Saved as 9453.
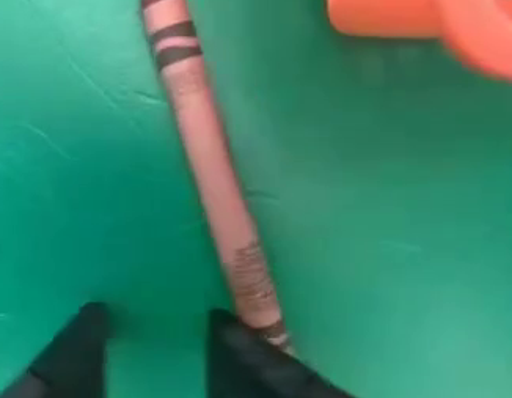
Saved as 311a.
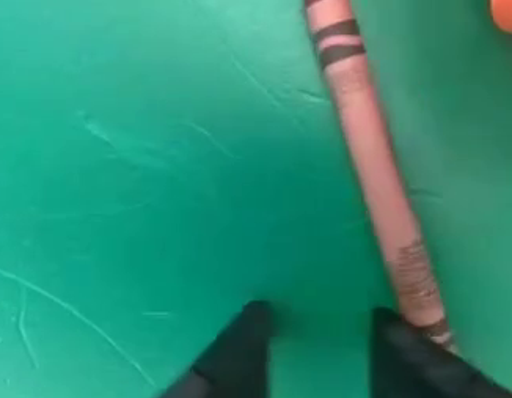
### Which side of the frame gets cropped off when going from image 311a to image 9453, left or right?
left

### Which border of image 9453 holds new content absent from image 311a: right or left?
right

